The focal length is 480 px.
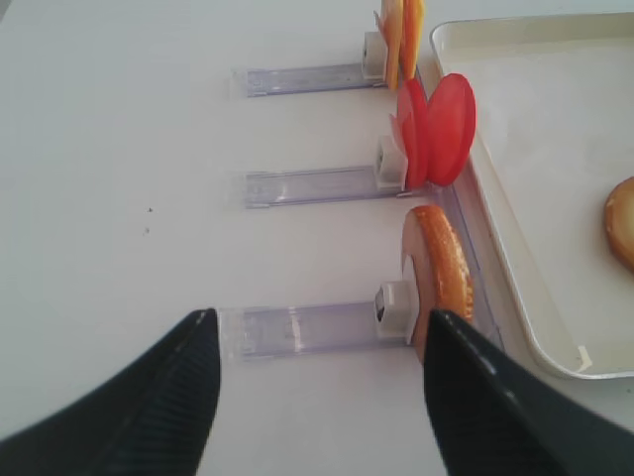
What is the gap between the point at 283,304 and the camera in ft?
1.130

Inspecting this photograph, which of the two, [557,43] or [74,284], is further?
[557,43]

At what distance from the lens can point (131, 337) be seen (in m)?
0.334

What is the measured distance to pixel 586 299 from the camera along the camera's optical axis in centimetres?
34.1

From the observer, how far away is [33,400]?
0.313m

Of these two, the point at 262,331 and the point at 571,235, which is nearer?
the point at 262,331

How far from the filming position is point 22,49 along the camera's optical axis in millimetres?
530

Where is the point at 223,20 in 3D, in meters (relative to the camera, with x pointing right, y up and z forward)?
(-0.107, 0.221, 0.551)

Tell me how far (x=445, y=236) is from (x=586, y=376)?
0.445 feet

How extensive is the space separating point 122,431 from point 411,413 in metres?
0.261

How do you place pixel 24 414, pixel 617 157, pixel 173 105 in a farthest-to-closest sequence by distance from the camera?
1. pixel 173 105
2. pixel 617 157
3. pixel 24 414

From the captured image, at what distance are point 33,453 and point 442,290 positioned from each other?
0.670 feet

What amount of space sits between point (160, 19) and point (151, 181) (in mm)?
242

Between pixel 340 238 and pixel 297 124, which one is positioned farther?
pixel 297 124

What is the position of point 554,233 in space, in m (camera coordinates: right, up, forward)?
(0.180, -0.013, 0.372)

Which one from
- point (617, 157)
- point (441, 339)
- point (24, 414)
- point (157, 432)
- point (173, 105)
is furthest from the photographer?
point (173, 105)

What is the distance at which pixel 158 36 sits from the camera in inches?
21.08

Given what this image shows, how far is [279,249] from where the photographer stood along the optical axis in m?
0.372

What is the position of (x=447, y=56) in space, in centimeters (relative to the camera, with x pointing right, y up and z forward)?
(13.2, 16.4, 50.0)

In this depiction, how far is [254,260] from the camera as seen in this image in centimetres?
36.7

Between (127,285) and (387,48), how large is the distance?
0.301m

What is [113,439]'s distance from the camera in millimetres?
67

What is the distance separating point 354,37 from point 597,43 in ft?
0.811
